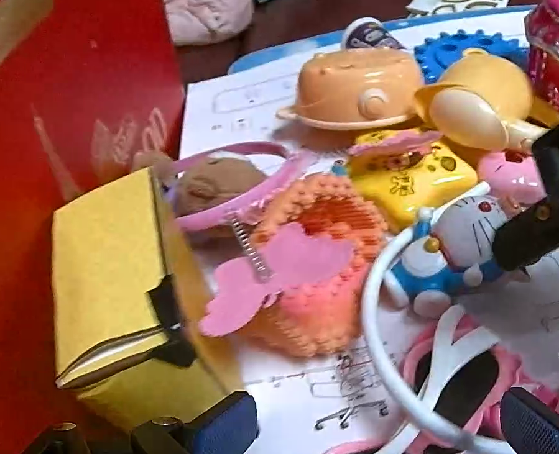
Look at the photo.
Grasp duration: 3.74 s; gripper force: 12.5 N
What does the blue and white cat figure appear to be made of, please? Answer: Glossy plastic
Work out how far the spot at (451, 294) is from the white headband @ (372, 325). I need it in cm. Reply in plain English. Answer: They're about 4.9 cm apart.
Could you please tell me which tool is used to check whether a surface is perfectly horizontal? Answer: A spirit level
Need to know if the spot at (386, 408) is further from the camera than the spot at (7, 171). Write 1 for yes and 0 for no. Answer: 1
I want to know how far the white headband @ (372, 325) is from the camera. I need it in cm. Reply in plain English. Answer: About 21.8 cm.
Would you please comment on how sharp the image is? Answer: The image is somewhat soft and blurry overall.
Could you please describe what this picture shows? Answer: A cluttered collection of colourful toys and accessories, including a blue and white cat figure, a pink butterfly on a spring and a yellow box, lies on printed white paper beside a red surface.
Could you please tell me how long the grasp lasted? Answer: The grasp lasted 3.74 s.
